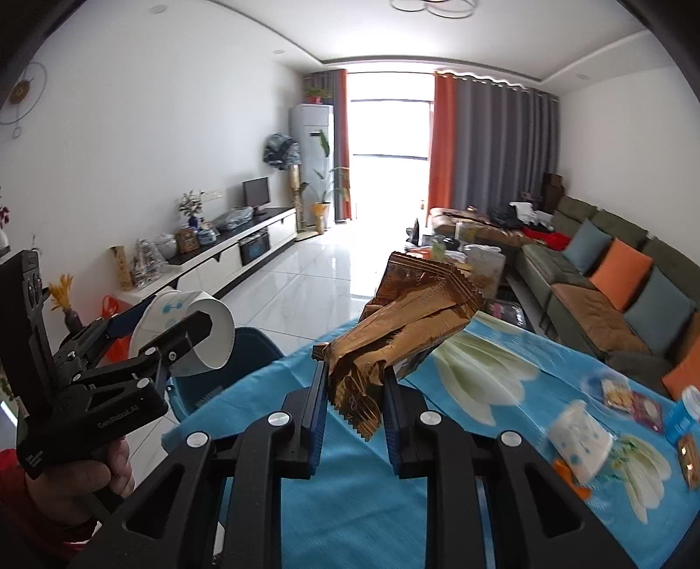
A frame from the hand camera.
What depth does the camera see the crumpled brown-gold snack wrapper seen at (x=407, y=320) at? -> 4.6in
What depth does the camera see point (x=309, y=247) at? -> 116.8in
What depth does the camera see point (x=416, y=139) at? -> 125.9in
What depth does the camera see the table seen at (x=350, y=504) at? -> 6.9in
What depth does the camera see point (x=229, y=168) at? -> 85.3in
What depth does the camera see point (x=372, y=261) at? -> 101.7in
